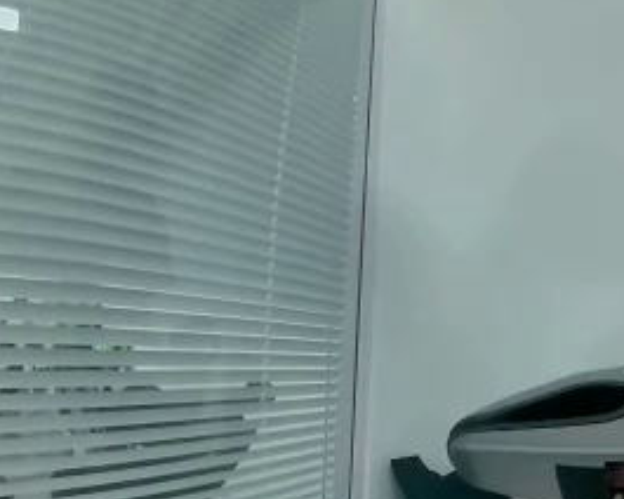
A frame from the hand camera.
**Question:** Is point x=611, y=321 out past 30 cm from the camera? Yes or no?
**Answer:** Yes

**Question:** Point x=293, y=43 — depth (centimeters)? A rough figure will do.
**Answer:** 67 cm

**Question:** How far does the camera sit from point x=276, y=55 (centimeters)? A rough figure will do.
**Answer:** 64 cm

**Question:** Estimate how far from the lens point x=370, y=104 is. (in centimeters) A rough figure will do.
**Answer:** 79 cm

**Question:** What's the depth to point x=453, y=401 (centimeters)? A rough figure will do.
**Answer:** 62 cm

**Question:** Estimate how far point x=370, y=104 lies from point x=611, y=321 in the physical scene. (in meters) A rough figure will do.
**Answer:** 0.66 m

